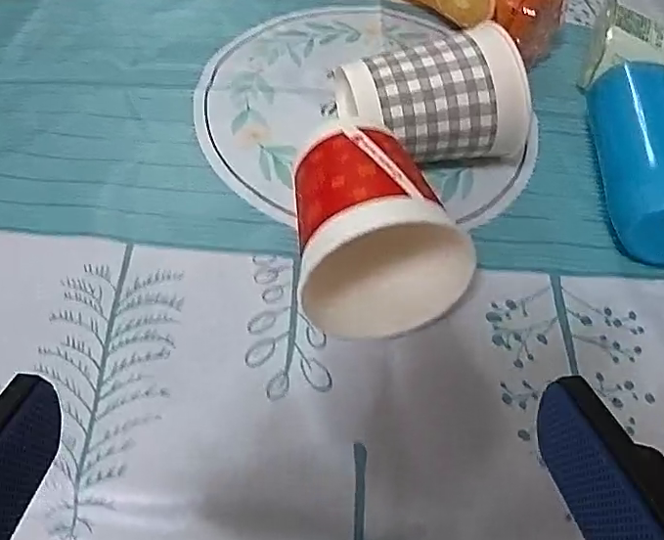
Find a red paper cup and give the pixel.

[375, 226]

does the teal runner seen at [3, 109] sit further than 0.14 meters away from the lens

yes

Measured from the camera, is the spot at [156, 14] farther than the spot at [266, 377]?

yes

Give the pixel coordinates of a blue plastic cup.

[653, 157]

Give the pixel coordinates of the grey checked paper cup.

[438, 104]

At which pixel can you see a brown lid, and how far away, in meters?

No brown lid in view, so I can't say.

